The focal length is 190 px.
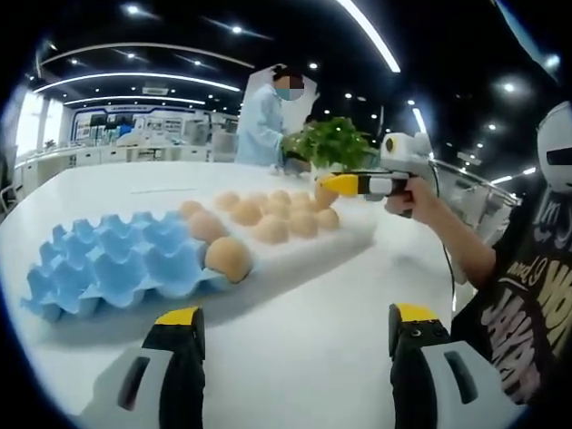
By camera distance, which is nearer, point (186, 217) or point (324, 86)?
point (186, 217)

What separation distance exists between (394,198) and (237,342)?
0.310 m

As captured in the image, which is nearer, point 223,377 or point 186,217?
point 223,377

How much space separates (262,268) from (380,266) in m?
0.182

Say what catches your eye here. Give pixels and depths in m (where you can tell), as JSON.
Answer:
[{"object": "broad white table", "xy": [294, 343], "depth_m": 0.117}, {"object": "potted green plant", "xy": [329, 143], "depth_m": 0.728}, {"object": "blue egg tray", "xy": [113, 270]}, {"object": "white tray", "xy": [303, 243], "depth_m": 0.214}]

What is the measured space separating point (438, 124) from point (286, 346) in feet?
16.076

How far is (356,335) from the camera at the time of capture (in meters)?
0.129

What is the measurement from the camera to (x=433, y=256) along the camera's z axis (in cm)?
31.6

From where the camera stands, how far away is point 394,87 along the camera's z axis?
8.684 ft

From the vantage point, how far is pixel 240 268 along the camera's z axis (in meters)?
0.145

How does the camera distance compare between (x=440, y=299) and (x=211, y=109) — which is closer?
(x=440, y=299)

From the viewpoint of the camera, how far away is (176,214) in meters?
0.210

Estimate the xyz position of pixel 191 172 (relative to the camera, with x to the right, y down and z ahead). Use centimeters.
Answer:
(-36.6, -16.2, 66.6)

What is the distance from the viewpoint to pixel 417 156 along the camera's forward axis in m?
0.249

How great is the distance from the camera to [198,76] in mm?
3554

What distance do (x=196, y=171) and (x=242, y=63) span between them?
3.997 m

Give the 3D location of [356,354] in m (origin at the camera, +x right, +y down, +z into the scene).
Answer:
(0.052, 0.105, 0.109)

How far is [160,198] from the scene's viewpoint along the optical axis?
0.349 m
